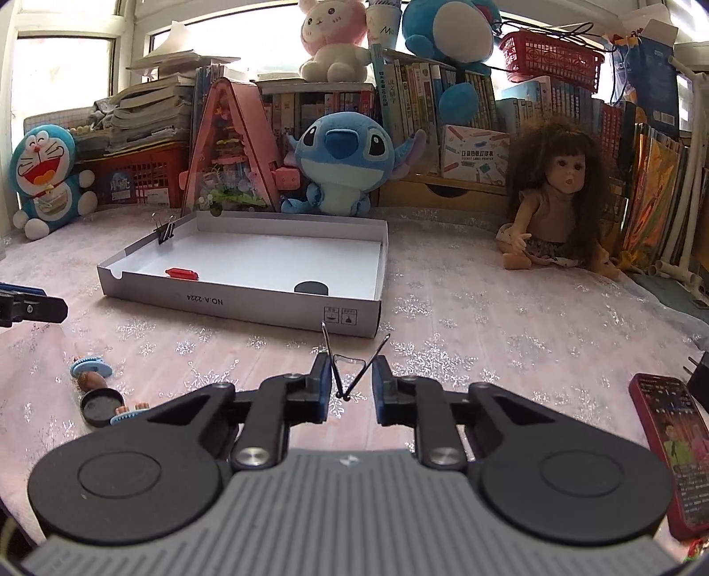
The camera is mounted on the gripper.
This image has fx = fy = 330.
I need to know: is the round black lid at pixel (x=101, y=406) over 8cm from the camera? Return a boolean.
True

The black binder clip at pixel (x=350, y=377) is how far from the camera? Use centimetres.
The black binder clip at pixel (x=350, y=377) sits about 23.0cm away.

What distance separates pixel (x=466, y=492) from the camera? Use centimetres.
4.5cm.

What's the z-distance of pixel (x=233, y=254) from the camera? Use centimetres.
It's about 40.8cm away.

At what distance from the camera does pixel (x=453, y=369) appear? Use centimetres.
Its depth is about 24.0cm.

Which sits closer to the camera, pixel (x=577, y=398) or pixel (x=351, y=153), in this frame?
Pixel (x=577, y=398) is nearer.

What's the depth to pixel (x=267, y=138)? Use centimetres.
Estimated at 50.8cm.

